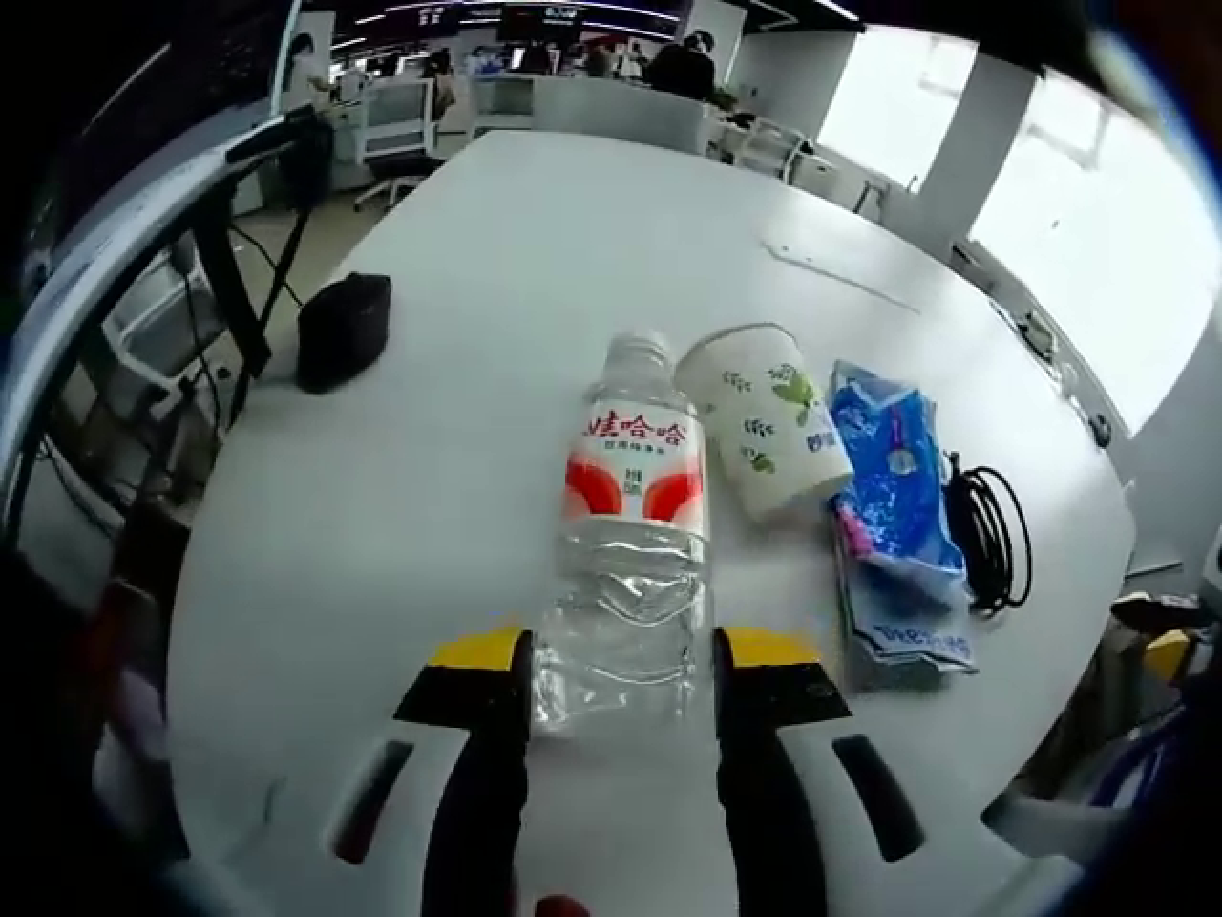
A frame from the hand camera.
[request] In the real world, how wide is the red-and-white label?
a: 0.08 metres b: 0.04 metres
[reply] b: 0.04 metres
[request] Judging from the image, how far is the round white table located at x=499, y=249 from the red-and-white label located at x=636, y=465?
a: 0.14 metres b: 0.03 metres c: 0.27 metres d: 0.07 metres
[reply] c: 0.27 metres
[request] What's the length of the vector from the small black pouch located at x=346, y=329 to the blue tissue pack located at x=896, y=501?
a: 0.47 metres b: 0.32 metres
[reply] b: 0.32 metres
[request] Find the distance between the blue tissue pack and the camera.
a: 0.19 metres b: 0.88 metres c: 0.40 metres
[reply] a: 0.19 metres
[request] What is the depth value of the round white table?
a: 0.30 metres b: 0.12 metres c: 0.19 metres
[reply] a: 0.30 metres
